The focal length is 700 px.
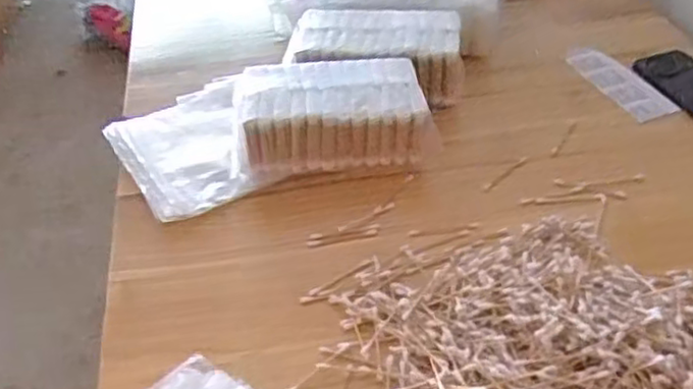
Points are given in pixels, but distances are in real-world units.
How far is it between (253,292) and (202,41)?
478mm

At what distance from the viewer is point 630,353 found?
52.0 centimetres

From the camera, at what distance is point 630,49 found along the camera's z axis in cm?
89.2

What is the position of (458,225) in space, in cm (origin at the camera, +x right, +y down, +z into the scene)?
(10.9, 3.0, 68.2)

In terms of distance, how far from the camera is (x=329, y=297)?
2.039 feet

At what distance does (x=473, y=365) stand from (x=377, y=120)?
0.28 m

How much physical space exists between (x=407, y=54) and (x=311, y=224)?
9.00 inches

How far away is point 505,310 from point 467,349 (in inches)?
1.96

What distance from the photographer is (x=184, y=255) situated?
67.4 centimetres

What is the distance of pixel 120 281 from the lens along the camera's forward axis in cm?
63.9

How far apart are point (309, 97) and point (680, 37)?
1.589 ft

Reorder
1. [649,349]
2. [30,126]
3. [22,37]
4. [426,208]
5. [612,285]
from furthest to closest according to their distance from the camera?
[22,37] > [30,126] > [426,208] > [612,285] > [649,349]

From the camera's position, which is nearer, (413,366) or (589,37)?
(413,366)

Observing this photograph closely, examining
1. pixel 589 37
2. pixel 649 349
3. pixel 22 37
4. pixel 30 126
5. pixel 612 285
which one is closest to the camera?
pixel 649 349

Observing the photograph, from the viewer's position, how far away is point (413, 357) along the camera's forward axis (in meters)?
0.56

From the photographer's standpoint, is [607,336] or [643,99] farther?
[643,99]

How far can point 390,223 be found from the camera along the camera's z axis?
683mm

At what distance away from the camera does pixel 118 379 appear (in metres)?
0.57

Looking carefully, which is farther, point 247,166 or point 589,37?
point 589,37

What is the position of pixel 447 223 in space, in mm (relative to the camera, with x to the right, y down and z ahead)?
(99, 28, 685)

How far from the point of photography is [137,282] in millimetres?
642

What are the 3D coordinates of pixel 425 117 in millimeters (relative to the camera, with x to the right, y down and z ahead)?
(79, -77, 702)

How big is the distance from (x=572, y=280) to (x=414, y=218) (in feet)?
0.57
